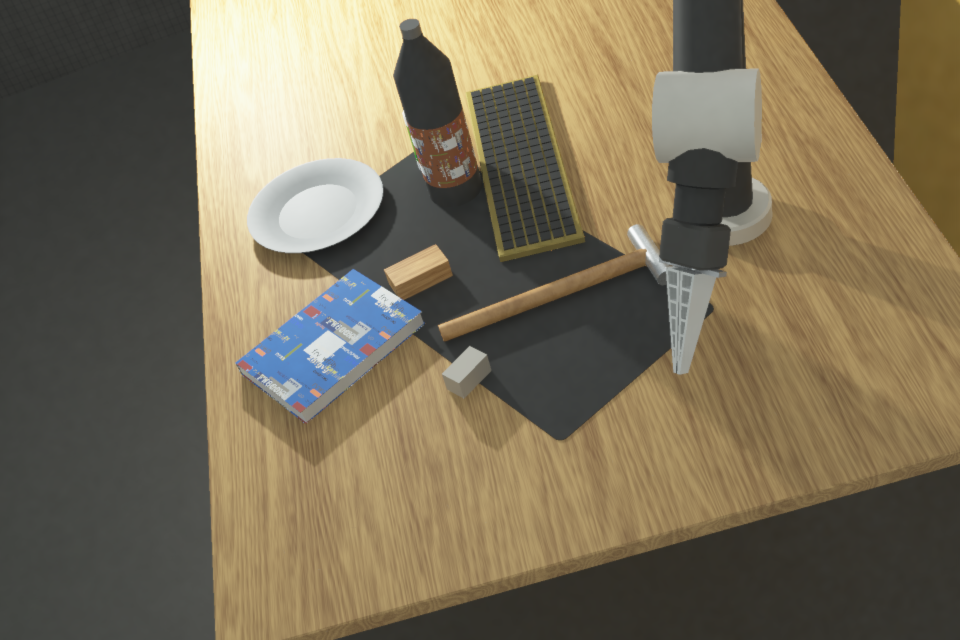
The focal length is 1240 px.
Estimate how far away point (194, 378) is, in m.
3.076
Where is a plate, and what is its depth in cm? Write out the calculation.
Location: (314, 205)
Edge pixels: (249, 229), (380, 180)
Size in pixels = √((380 - 249)² + (229 - 180)²) = 140 px
Physical size ≈ 22.6 cm
Distance = focal length × physical size / size in pixels = 1240 × 22.6 / 140 = 200.2 cm
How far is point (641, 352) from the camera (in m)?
1.675
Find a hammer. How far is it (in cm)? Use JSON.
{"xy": [564, 286], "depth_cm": 176.0}
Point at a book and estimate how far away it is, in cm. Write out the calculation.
Location: (330, 345)
Edge pixels: (268, 394), (390, 293)
Size in pixels = √((390 - 268)² + (394 - 293)²) = 158 px
Physical size ≈ 23.4 cm
Distance = focal length × physical size / size in pixels = 1240 × 23.4 / 158 = 183.6 cm
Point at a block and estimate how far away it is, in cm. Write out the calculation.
Location: (466, 372)
Edge pixels: (449, 389), (484, 354)
Size in pixels = √((484 - 449)² + (389 - 354)²) = 49 px
Physical size ≈ 6.8 cm
Distance = focal length × physical size / size in pixels = 1240 × 6.8 / 49 = 172.1 cm
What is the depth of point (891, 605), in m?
2.290
